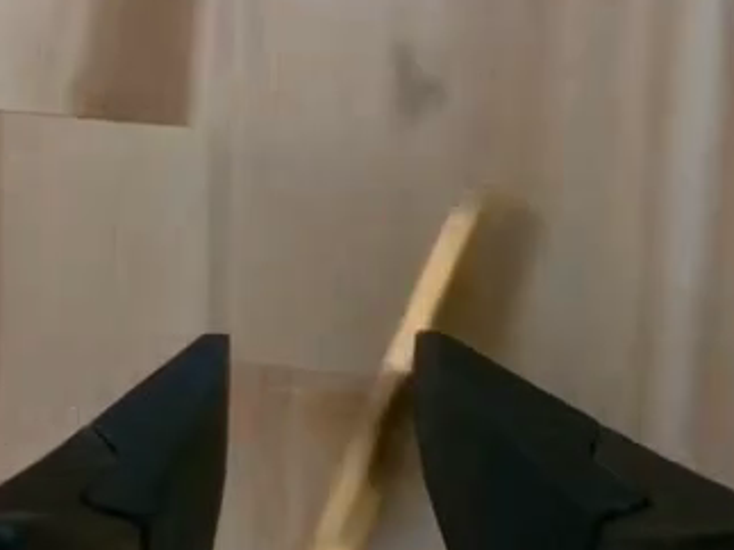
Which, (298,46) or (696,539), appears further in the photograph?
(298,46)

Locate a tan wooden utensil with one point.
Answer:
(407, 348)

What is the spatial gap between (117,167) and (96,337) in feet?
0.10

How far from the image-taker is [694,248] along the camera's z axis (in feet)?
0.42

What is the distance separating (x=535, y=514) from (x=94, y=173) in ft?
0.29

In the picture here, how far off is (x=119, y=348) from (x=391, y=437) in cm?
4.9

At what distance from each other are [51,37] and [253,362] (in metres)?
0.07

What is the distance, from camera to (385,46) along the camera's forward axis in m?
0.12

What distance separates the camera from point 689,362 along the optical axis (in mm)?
129

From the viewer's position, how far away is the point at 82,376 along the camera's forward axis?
0.12m

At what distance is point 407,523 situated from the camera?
0.421ft

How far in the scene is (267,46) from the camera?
0.400ft

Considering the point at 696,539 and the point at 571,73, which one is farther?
the point at 571,73

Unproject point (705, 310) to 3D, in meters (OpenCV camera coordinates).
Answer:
(0.054, 0.006, 0.129)

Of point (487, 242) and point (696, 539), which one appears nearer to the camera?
point (696, 539)

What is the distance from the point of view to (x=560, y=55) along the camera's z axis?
4.91 inches

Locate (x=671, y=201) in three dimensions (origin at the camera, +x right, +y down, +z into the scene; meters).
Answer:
(0.049, -0.012, 0.127)

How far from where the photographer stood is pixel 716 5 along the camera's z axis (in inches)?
4.95
